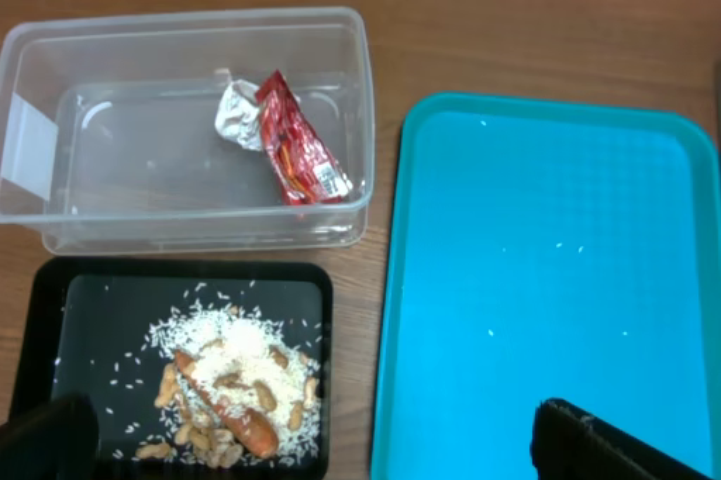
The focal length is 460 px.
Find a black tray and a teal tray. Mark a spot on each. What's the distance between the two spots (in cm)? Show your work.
Black tray: pixel (100, 297), depth ≈ 43.9 cm
Teal tray: pixel (558, 297), depth ≈ 42.7 cm
Difference in the image plane ≈ 43.5 cm
Depth difference = 43.9 − 42.7 = 1.2 cm
Straight-line distance = √(difference in the image plane² + depth difference²) = √(43.5² + 1.2²) = 43.5 cm
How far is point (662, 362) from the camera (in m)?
0.41
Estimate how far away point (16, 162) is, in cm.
40.1
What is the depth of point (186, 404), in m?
0.41
